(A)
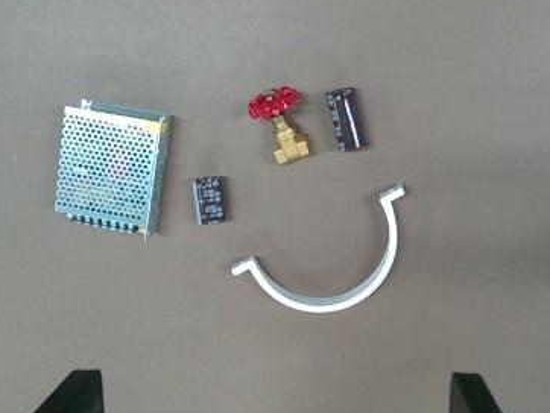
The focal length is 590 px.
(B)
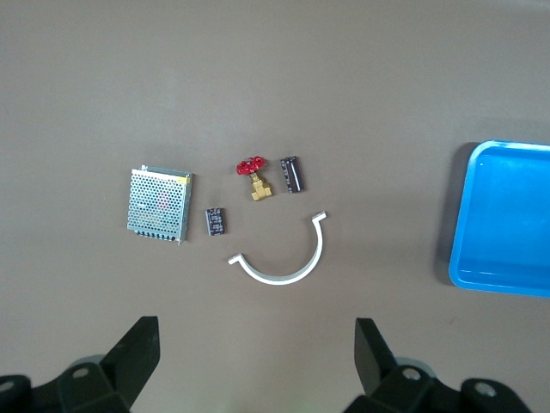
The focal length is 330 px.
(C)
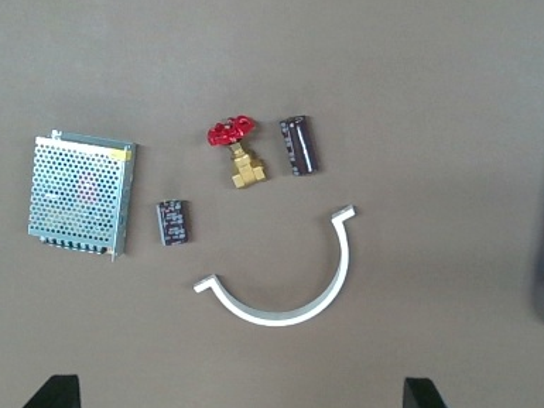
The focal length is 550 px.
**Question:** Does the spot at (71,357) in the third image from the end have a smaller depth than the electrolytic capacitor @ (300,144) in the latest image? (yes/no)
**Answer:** no

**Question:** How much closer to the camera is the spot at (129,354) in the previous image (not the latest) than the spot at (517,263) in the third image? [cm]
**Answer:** 49.6 centimeters

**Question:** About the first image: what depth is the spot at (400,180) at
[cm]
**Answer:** 61.1 centimeters

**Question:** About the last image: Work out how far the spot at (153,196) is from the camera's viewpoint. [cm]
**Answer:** 62.6 centimeters

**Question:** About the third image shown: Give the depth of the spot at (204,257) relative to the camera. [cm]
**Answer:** 63.4 centimeters

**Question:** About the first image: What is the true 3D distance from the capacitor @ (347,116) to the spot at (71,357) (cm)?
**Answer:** 41.6 centimeters

